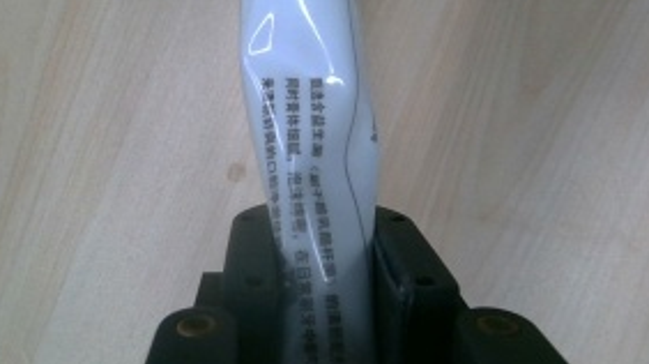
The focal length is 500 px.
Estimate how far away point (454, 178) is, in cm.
16.6
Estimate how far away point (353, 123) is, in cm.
7.7
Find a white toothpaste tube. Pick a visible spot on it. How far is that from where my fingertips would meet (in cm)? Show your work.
Where the fingertips would meet: pixel (312, 247), depth ~ 11.4 cm
White toothpaste tube: pixel (307, 102), depth ~ 7.6 cm
Forward = object depth - fingertip depth = 7.6 - 11.4 = -3.8 cm
Right of the fingertips ~ -0.4 cm
Down from the fingertips ~ -2.4 cm
Total distance = sqrt(forward**2 + right**2 + down**2) = sqrt((-3.8)**2 + (-0.4)**2 + (-2.4)**2) = 4.5 cm
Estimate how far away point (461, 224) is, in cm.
16.6
